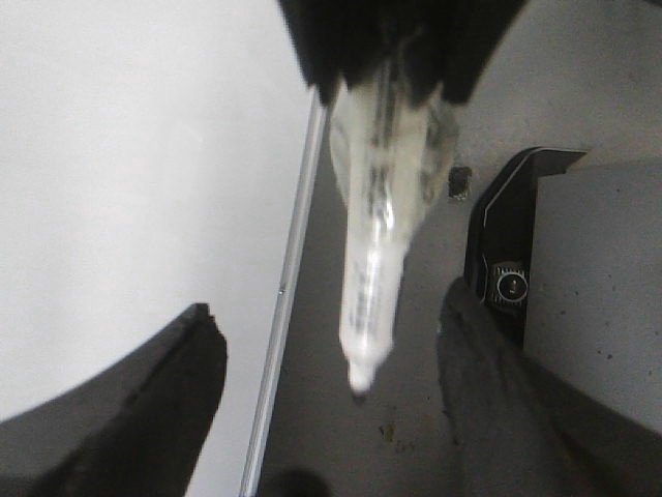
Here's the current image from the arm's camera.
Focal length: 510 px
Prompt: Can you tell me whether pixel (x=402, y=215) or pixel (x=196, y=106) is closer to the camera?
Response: Pixel (x=402, y=215).

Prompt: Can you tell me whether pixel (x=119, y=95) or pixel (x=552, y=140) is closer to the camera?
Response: Pixel (x=119, y=95).

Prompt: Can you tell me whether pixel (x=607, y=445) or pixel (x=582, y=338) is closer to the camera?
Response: Pixel (x=607, y=445).

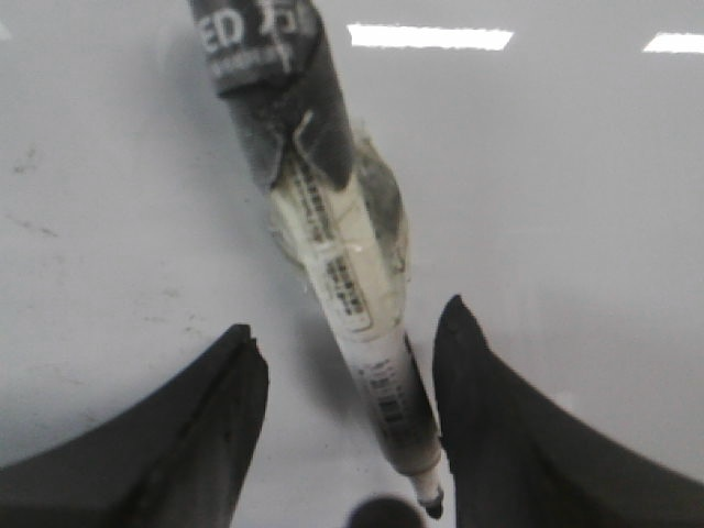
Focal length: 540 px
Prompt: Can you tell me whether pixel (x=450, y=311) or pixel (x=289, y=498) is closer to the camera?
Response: Pixel (x=450, y=311).

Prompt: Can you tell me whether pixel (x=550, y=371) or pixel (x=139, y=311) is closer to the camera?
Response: Pixel (x=139, y=311).

